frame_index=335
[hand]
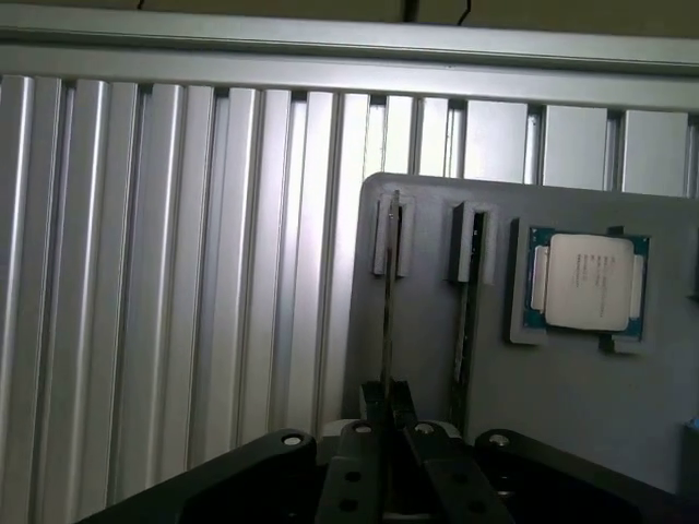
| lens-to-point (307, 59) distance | 9 inches |
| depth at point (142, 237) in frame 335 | 9 inches |
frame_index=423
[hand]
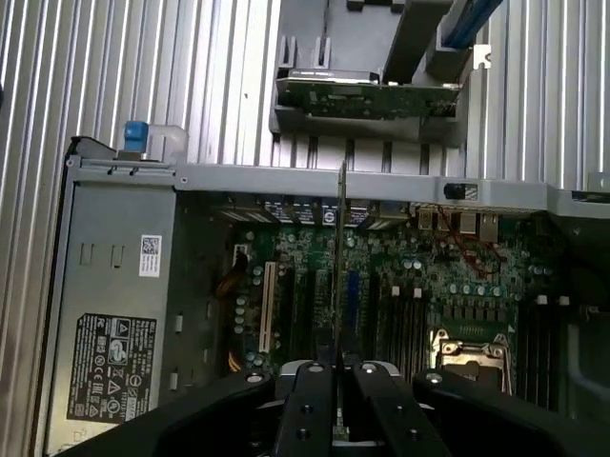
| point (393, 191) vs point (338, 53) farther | point (338, 53) |
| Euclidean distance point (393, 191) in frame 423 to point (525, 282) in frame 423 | 9 inches |
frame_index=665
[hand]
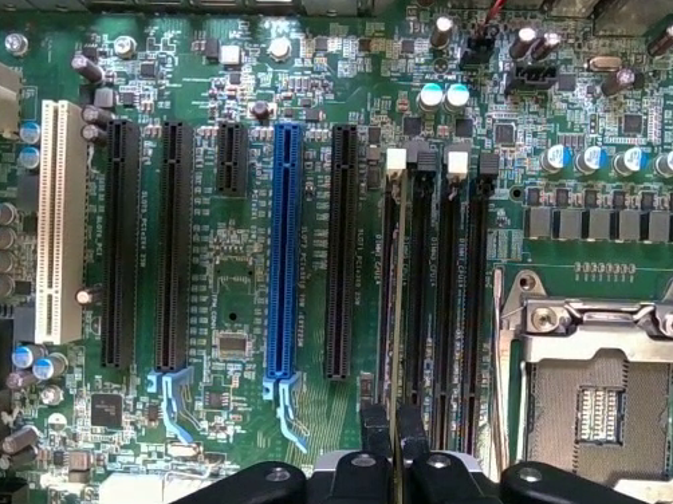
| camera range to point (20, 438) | 8 inches |
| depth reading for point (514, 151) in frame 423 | 15 inches |
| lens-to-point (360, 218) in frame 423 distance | 12 inches |
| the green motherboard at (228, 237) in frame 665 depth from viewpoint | 8 inches |
